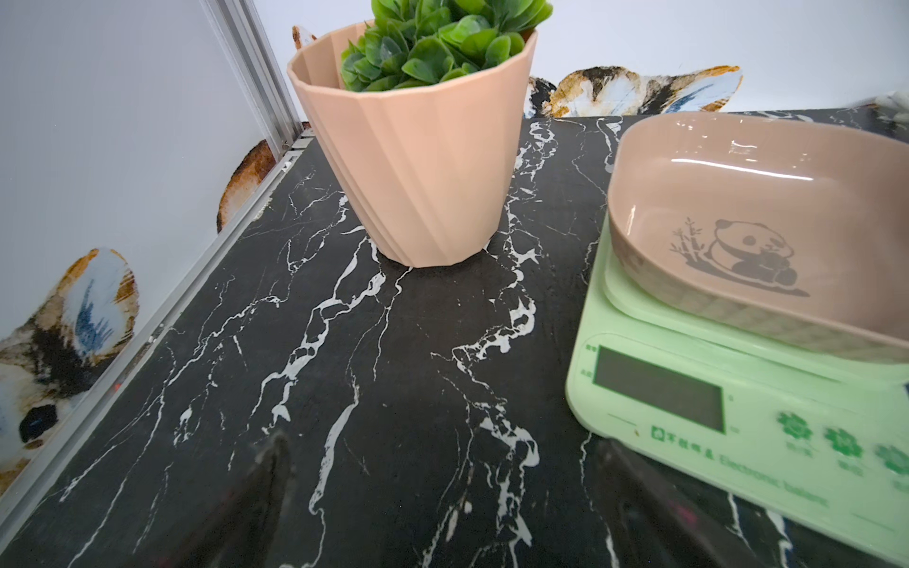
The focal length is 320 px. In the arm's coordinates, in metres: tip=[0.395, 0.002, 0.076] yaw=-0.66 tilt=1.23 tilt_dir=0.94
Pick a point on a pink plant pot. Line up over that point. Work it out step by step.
Pink plant pot: pixel (418, 162)
Where the gripper would land: (456, 504)
Gap right in the picture ~ -0.011 m
Gap up in the picture ~ 0.115 m
Picture right, in the arm's axes = (cos(yaw), sin(yaw)) = (cos(-0.66), sin(-0.66)) = (0.790, -0.613)
Picture up, in the arm's axes = (-sin(yaw), cos(yaw)) = (0.613, 0.790)
Move = gap right * picture right + gap up * picture up = -0.011 * (0.790, -0.613) + 0.115 * (0.613, 0.790) = (0.062, 0.098) m
Goal = tip + move = (0.395, 0.002) + (0.062, 0.098) = (0.457, 0.100) m
Distance to move = sqrt(0.062**2 + 0.098**2) = 0.116 m
Lined up before the move (within 0.02 m)? 0.116 >= 0.02, so no
